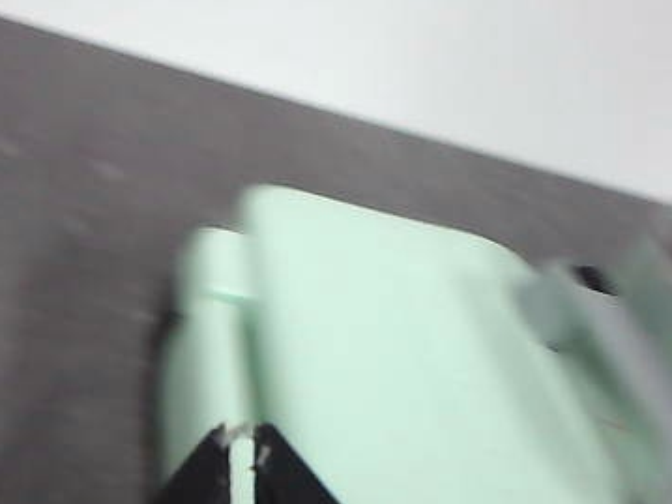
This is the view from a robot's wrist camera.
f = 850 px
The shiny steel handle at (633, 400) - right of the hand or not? Yes.
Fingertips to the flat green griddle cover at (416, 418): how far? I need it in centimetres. 20.8
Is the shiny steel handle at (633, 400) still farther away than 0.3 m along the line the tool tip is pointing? No.
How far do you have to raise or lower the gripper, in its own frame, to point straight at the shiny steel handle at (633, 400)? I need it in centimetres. down 9.8
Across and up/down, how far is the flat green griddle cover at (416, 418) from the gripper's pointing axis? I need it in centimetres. right 6.4 / down 10.0
